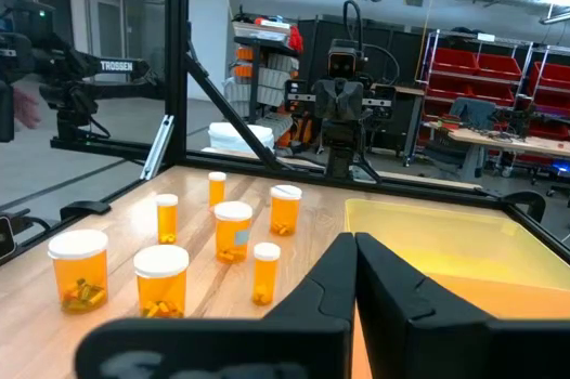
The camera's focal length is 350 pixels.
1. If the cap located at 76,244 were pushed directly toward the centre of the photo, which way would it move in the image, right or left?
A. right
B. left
A
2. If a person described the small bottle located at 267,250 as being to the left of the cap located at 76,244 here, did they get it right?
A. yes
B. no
B
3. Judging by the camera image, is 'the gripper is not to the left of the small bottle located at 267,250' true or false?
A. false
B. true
B
